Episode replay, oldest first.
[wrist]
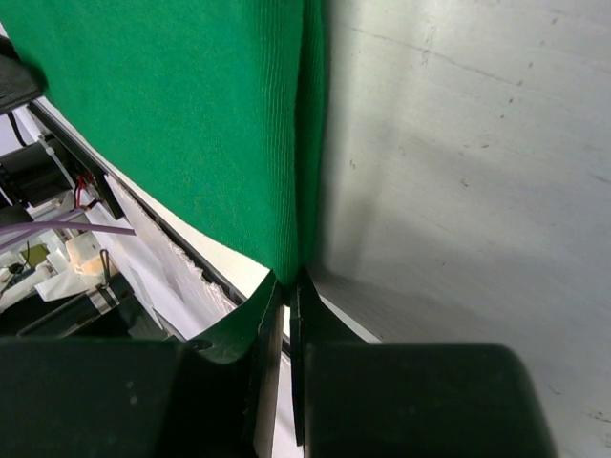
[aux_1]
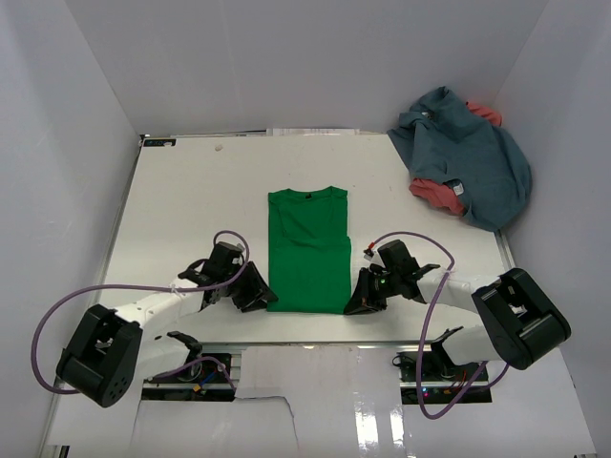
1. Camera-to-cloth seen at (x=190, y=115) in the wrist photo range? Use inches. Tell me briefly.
Close to 4.8 inches.
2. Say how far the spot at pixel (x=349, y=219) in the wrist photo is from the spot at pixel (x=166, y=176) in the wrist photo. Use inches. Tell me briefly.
About 3.9 inches.
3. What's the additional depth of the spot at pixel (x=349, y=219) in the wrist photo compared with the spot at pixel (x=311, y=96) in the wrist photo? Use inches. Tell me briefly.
0.9 inches more distance.
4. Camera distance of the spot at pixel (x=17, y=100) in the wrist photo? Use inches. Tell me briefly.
Roughly 8.6 inches from the viewpoint.
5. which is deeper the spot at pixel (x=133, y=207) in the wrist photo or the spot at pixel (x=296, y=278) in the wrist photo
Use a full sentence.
I'd go with the spot at pixel (x=133, y=207) in the wrist photo.
